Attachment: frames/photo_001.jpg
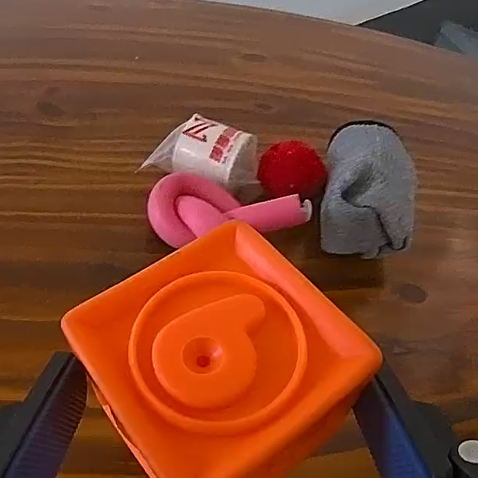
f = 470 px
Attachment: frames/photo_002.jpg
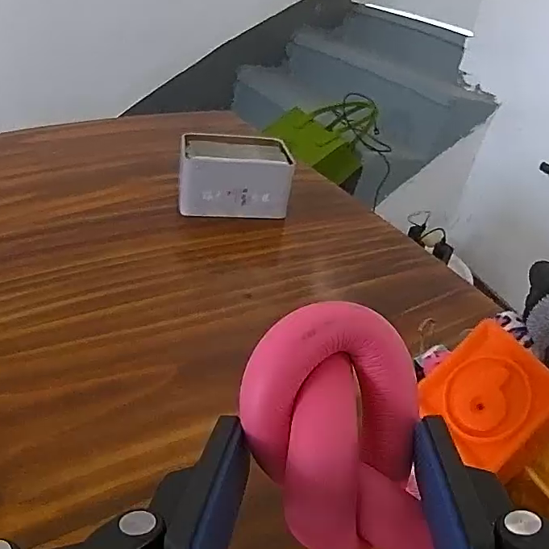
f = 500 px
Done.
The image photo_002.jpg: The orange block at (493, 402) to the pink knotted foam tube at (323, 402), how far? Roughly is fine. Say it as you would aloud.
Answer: One hundred two millimetres
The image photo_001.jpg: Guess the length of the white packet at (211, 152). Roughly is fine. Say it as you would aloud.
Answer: Fifty-four millimetres
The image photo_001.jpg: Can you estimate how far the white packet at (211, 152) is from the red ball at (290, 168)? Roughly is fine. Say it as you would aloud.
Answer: Forty-five millimetres
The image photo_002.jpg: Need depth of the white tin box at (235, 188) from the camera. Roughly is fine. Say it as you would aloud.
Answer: Four hundred fifty-eight millimetres
